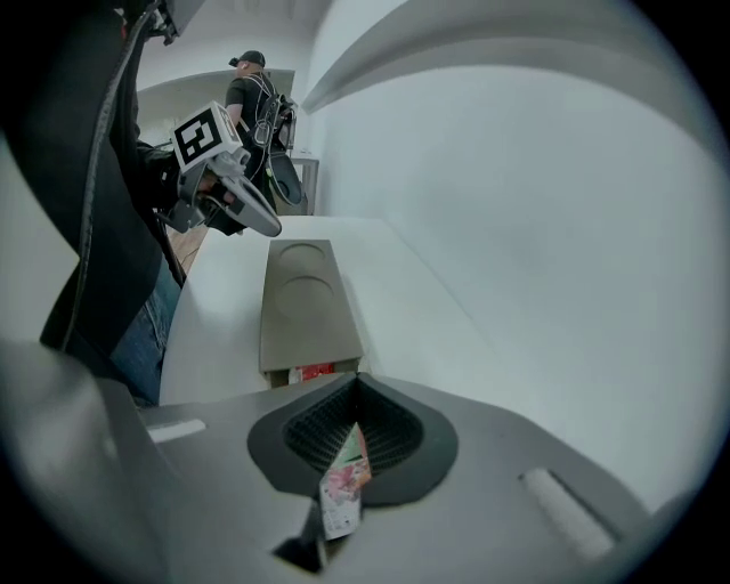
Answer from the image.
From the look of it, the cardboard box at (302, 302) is 23 cm from the camera.
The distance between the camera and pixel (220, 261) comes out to 32 cm.
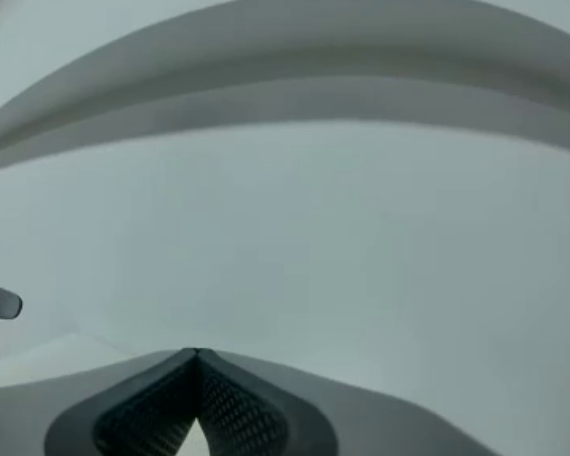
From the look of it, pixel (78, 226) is 51 cm from the camera.
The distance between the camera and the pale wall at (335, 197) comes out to 46 cm.
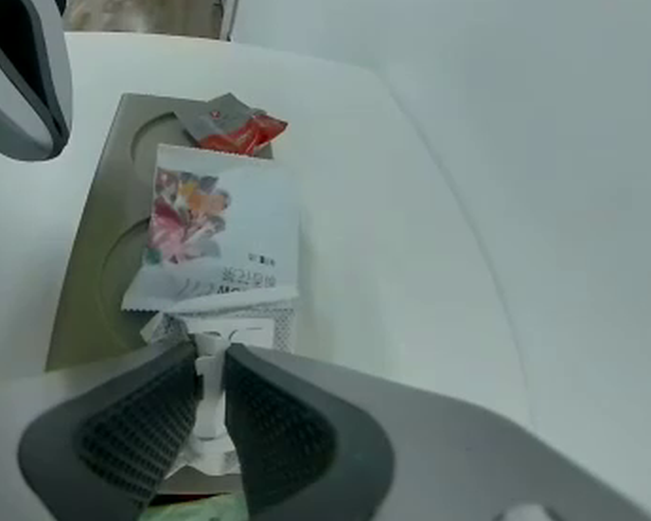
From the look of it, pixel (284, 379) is 9 cm from the camera.
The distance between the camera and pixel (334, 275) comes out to 26 cm.
